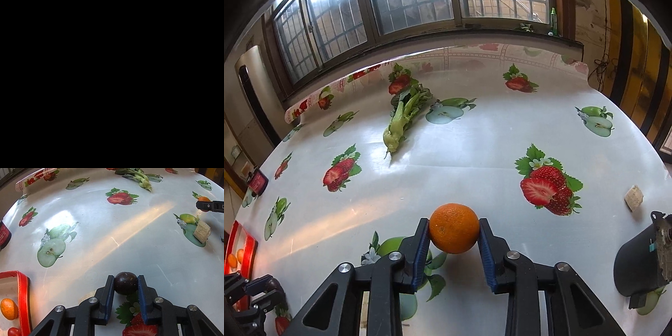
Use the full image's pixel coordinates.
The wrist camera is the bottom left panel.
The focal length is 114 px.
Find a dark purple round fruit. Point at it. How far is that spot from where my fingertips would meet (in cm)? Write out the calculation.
Where the fingertips would meet: pixel (125, 278), depth ≈ 13.1 cm
Dark purple round fruit: pixel (125, 283), depth ≈ 11.0 cm
Ahead = object depth - fingertip depth = 11.0 - 13.1 = -2.1 cm
Right of the fingertips ≈ 0.1 cm
Down from the fingertips ≈ -0.1 cm
Total distance = √(ahead² + right² + down²) = √((-2.1)² + 0.1² + (-0.1)²) = 2.1 cm
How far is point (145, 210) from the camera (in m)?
0.220
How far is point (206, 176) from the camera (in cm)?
84.8
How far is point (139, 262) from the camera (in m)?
0.155
